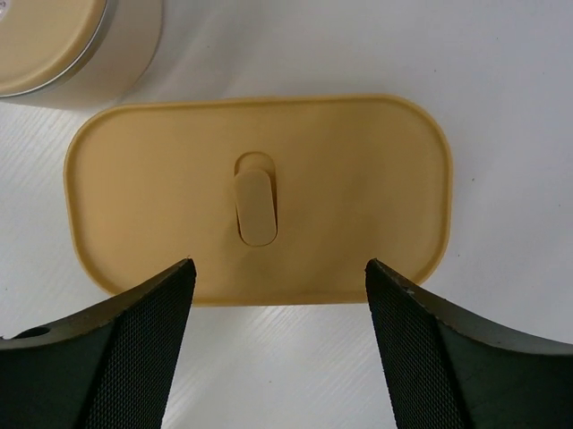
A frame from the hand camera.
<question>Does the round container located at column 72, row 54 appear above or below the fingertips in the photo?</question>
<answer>above</answer>
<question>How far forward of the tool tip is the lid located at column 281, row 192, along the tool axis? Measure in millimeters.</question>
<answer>39 millimeters</answer>
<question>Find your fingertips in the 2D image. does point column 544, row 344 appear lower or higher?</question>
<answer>lower</answer>
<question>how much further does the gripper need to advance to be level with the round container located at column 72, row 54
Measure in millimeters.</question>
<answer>60 millimeters</answer>
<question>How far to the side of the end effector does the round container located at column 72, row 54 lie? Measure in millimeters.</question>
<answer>82 millimeters to the left</answer>
